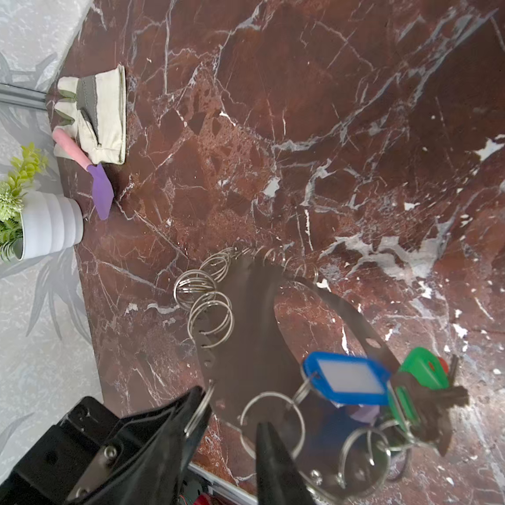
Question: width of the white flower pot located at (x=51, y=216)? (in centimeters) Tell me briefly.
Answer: For the white flower pot located at (x=51, y=216), the width is 11.3 cm.

